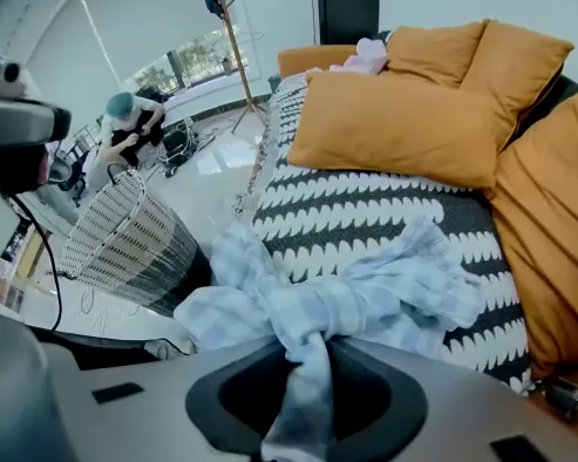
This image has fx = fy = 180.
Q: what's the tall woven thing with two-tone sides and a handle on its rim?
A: a woven basket
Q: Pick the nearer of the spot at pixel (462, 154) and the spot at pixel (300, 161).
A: spot at pixel (462, 154)
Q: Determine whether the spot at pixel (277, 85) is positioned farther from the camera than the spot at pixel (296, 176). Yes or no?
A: yes
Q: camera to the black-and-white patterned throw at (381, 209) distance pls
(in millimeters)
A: 227
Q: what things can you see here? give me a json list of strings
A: ["light blue checked cloth", "orange cushions", "sofa", "black and white patterned throw", "woven basket", "person with teal hair", "wooden stand", "window", "gripper"]
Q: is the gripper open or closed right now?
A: it looks closed, pinching the light blue checked fabric.
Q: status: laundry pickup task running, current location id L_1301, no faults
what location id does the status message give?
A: L_1301
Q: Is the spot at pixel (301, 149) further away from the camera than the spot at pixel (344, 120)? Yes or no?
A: yes
